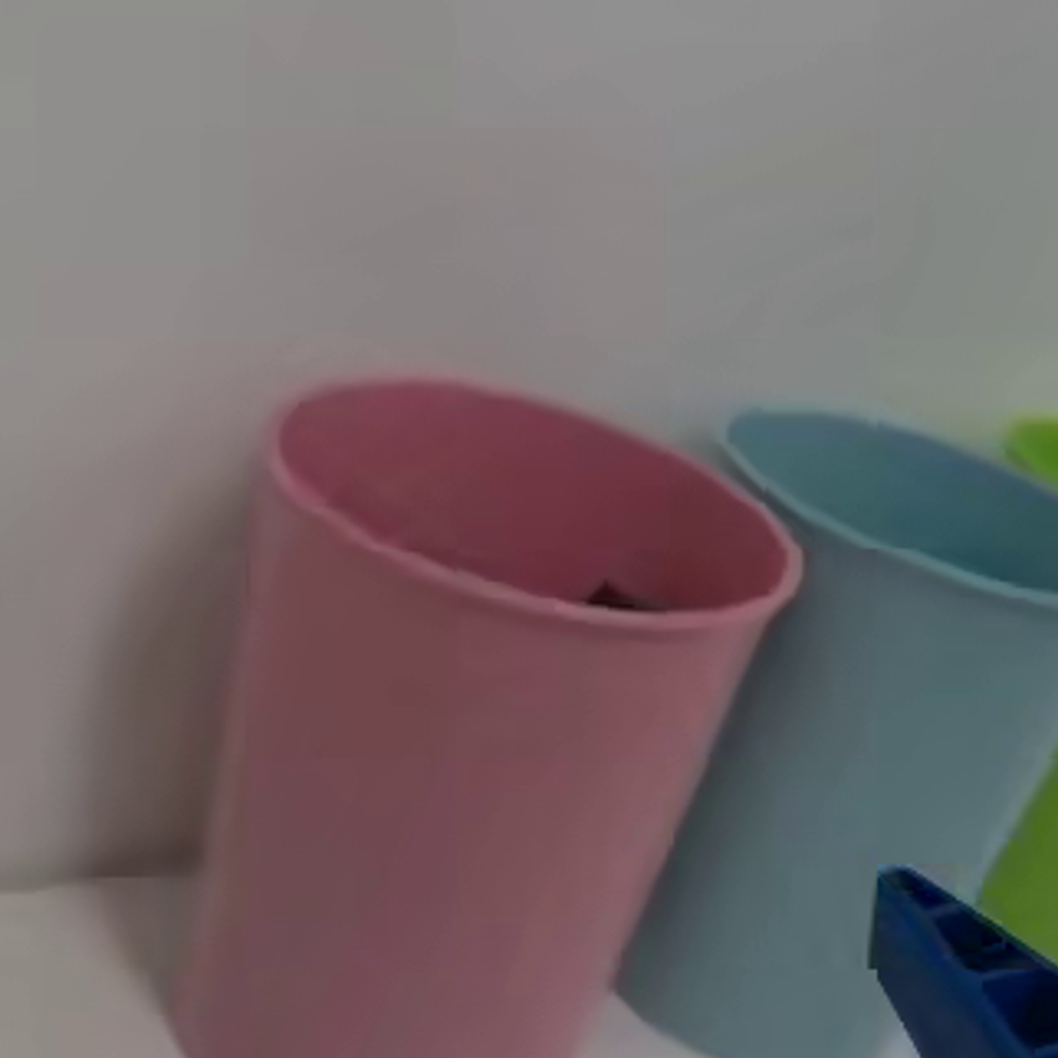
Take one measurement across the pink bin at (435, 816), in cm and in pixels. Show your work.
Physical size: about 14.3 cm
Edge pixels: (238, 687), (652, 880)
Size in the image = sqrt((652 - 238)^2 + (880 - 687)^2) = 457 px
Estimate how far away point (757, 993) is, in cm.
48.4
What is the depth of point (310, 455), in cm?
41.7
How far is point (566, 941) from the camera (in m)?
0.385
